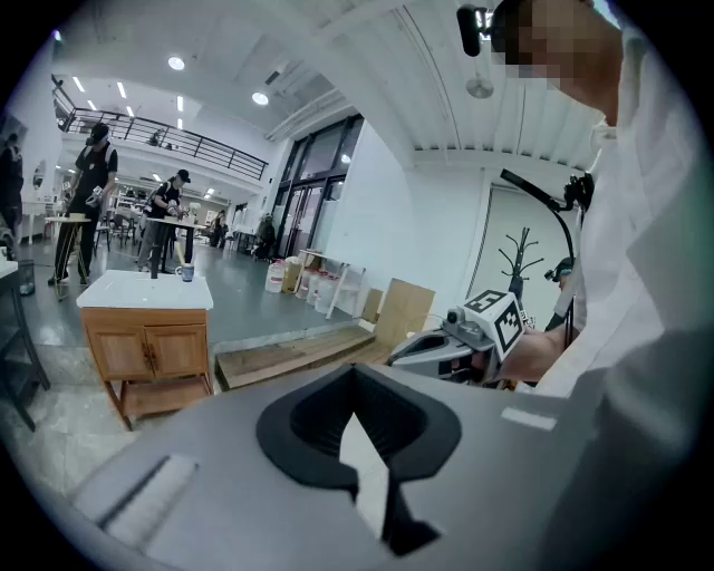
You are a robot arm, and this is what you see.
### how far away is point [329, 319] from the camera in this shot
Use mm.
About 2118 mm from the camera.

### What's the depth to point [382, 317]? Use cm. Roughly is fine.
I'd say 235 cm.

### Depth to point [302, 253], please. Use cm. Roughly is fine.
305 cm from the camera.

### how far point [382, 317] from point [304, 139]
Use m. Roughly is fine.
~6.23 m

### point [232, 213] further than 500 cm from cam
yes

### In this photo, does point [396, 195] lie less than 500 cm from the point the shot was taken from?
yes

